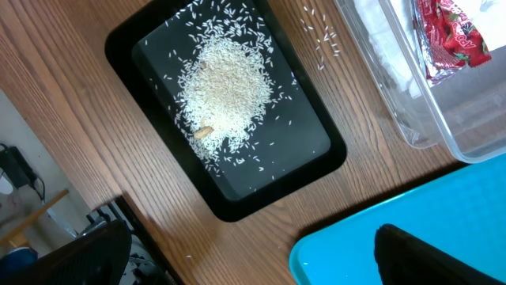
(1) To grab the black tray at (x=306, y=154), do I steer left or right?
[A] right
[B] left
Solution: [A] right
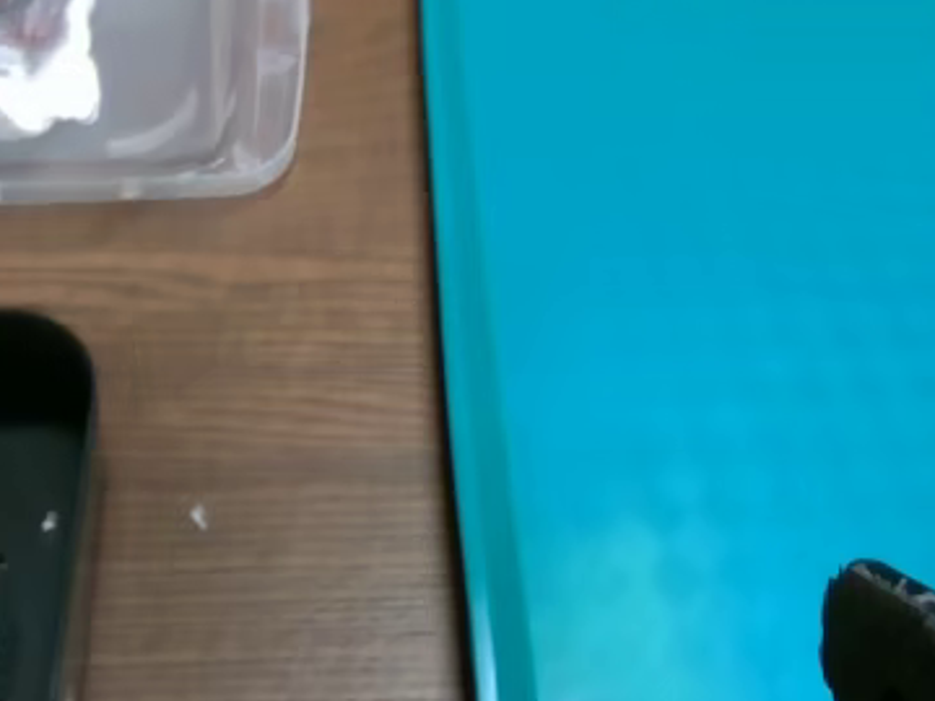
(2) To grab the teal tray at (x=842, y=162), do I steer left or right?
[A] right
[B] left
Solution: [A] right
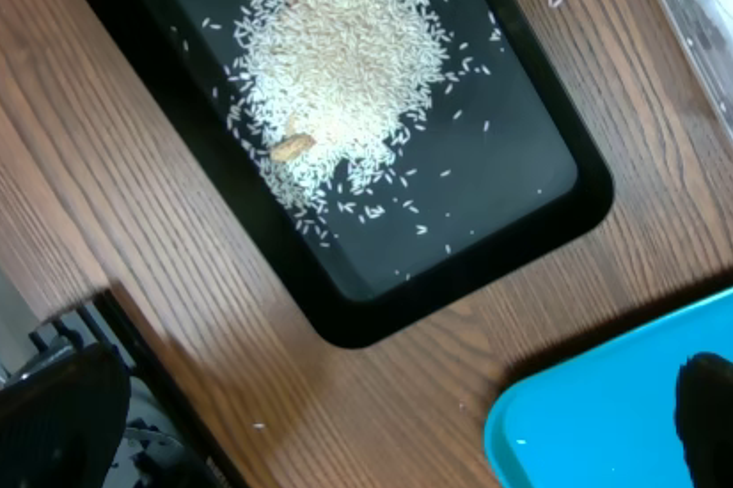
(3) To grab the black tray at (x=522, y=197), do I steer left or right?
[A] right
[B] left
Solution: [A] right
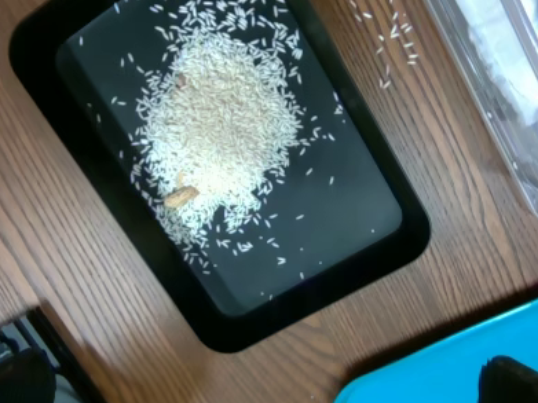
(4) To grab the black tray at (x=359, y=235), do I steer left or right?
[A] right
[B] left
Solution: [A] right
